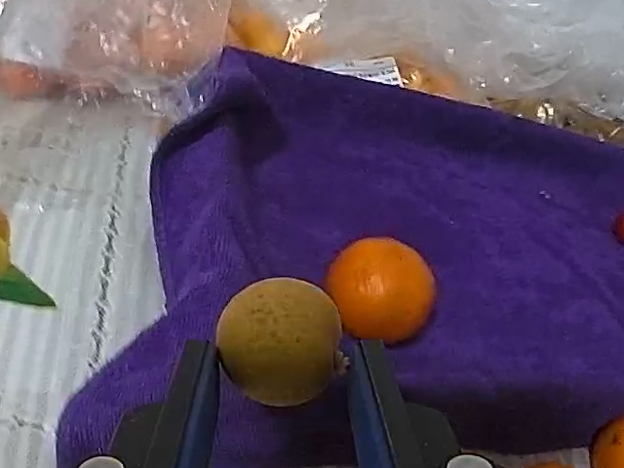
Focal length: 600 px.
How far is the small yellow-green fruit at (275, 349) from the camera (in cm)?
12.8
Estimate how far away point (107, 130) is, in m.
0.302
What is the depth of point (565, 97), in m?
0.395
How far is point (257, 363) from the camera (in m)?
0.116
